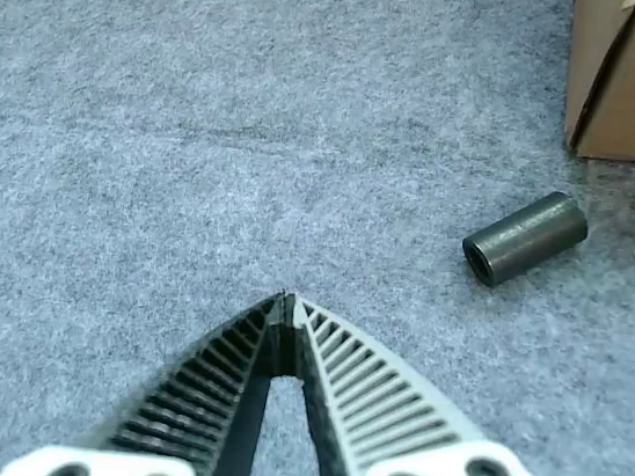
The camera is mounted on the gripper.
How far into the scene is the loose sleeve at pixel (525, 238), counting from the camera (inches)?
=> ~6.2 inches
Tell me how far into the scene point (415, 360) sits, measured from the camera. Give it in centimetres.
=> ~16.3 centimetres
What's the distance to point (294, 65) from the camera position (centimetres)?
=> ~22.3 centimetres
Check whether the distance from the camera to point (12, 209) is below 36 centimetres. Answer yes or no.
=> yes
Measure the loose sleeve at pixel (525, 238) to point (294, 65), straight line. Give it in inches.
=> ~4.8 inches
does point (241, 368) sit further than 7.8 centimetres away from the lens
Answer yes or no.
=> yes
